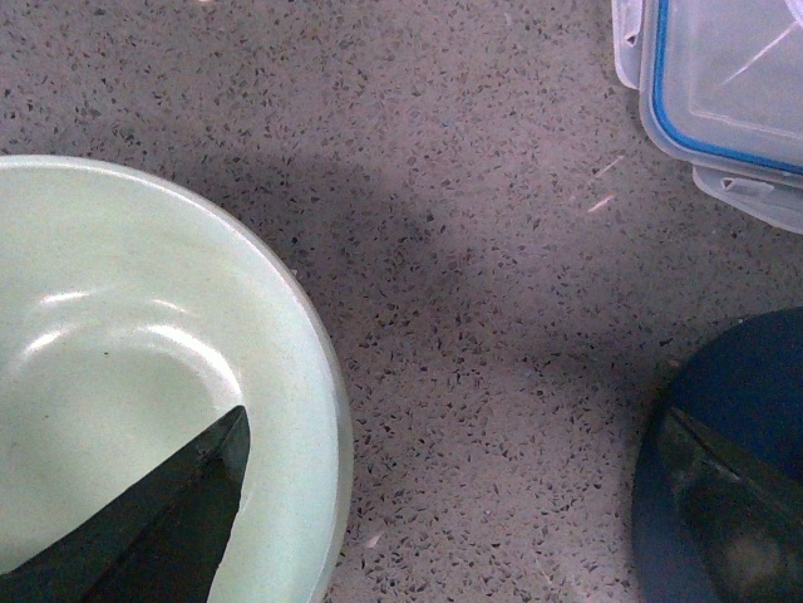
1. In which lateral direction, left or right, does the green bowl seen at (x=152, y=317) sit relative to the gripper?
Left.
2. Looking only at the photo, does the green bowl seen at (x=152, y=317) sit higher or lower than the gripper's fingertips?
Higher.
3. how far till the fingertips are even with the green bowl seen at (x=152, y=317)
0.055 m.
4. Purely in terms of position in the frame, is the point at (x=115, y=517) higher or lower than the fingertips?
Lower.
